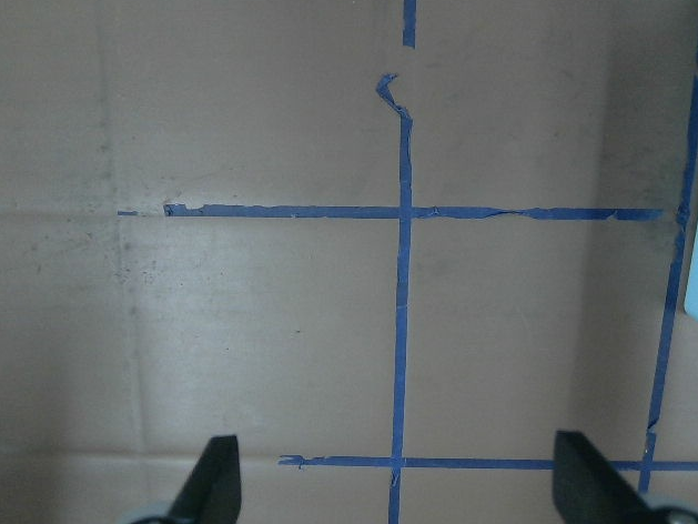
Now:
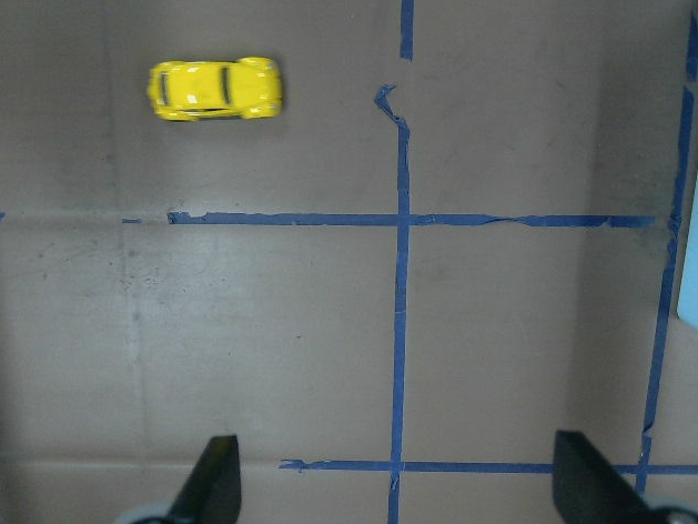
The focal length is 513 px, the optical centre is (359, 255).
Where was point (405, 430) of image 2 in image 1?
[406, 425]
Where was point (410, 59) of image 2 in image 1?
[412, 47]
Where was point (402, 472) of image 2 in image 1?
[403, 468]
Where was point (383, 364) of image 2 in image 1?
[384, 359]
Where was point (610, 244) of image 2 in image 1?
[617, 238]
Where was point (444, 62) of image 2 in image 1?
[448, 50]
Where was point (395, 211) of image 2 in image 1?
[397, 203]
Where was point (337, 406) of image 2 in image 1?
[338, 402]
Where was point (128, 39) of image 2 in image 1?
[122, 25]
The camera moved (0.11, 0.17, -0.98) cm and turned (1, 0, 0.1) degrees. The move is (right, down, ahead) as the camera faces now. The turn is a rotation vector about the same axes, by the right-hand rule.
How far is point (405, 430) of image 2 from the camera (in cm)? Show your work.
In image 1: (406, 425)
Lens distortion: small
Corrected for the turn = (406, 425) rotated by (-1, 0, -0.1) degrees = (407, 435)
Shift in y = 435 - 430 = 5 px, too small to triangulate
Estimated depth ~ 49.5 cm
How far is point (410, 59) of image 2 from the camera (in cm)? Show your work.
In image 1: (412, 47)
Lens distortion: small
Corrected for the turn = (412, 47) rotated by (-1, 0, -0.1) degrees = (411, 57)
Shift in y = 57 - 59 = -2 px, too small to triangulate
Estimated depth ~ 43.0 cm
